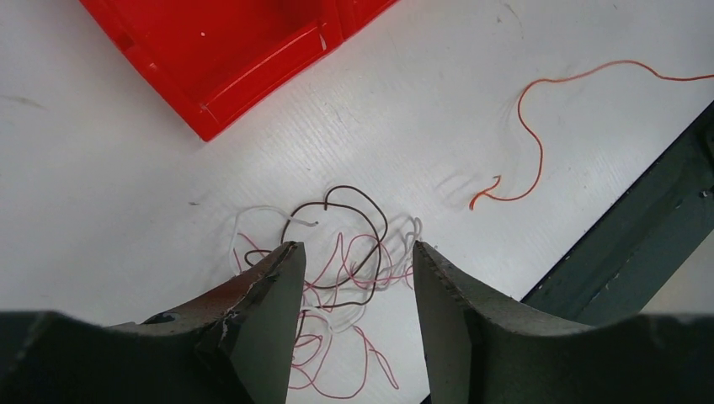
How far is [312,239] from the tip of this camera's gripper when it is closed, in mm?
154

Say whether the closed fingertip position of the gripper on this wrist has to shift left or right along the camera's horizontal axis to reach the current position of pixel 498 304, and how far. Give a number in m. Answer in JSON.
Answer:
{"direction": "right", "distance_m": 0.033}

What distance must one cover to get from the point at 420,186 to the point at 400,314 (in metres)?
0.116

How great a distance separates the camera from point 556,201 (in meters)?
0.369

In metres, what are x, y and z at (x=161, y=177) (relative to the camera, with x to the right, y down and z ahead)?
(-0.144, -0.020, 0.260)

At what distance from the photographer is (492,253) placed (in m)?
0.352

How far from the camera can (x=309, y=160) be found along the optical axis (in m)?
0.290

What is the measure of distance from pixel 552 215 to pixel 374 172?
0.647 ft

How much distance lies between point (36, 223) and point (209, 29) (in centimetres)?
17.5

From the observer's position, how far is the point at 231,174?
0.274 metres

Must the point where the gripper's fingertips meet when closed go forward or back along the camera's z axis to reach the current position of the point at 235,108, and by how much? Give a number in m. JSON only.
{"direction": "forward", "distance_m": 0.088}

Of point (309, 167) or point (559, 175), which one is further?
point (559, 175)

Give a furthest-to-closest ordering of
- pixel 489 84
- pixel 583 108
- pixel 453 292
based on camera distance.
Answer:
pixel 583 108 > pixel 489 84 > pixel 453 292

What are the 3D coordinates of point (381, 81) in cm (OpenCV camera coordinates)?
(1.6, -10.2, 30.0)

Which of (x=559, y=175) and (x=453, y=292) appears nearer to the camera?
(x=453, y=292)

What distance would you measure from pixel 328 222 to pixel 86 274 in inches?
6.94

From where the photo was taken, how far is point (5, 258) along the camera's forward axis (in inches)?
9.41

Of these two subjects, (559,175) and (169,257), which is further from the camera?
(559,175)

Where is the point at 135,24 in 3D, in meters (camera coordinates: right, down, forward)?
(-0.151, -0.121, 0.241)

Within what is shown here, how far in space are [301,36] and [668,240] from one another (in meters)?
0.469

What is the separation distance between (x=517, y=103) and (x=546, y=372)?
0.339m

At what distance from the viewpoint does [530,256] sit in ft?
1.200

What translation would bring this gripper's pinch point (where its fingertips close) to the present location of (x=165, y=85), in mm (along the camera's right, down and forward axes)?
(-105, -83, 46)

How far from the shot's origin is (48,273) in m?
0.247

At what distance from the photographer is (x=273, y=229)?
0.943 ft

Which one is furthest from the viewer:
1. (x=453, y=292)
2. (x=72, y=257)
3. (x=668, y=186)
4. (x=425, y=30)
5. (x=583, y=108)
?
(x=668, y=186)

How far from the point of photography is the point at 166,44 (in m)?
0.248
